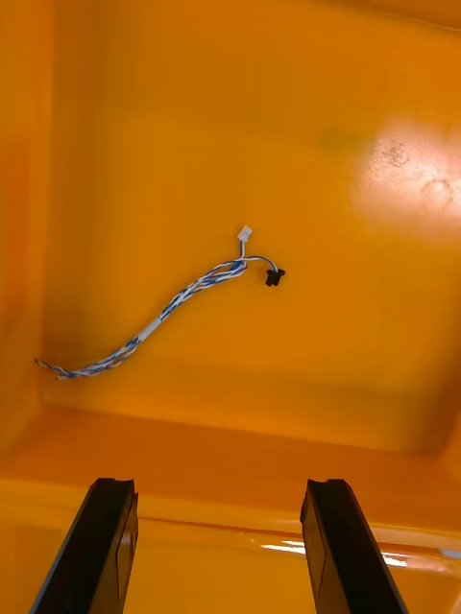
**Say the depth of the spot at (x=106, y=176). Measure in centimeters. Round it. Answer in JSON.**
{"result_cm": 22}

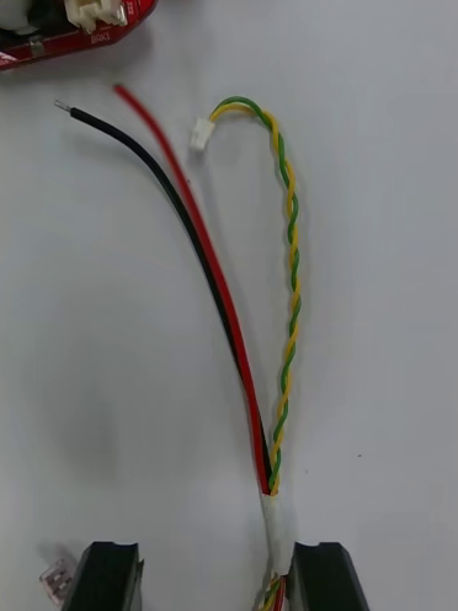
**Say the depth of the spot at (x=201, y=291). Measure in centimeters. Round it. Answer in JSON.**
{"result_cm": 11}

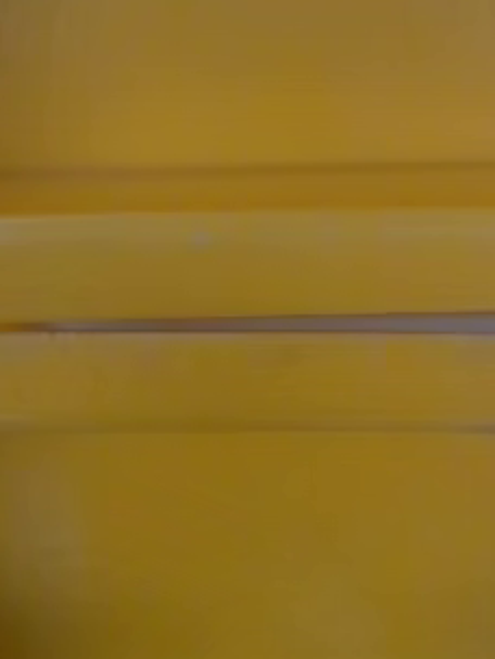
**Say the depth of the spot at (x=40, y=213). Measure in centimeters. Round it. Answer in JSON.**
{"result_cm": 13}

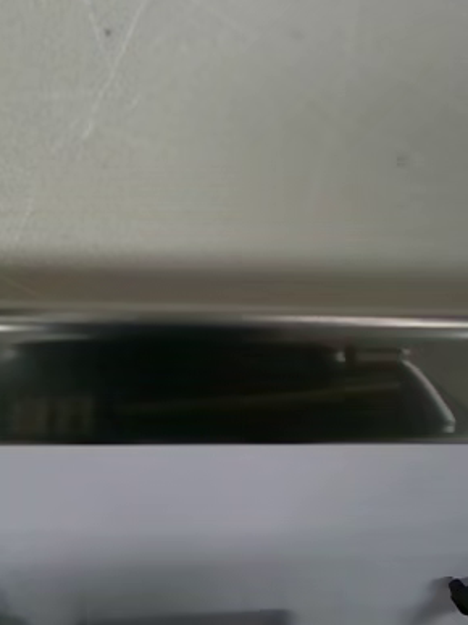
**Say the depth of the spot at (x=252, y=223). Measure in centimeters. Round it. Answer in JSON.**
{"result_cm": 8}

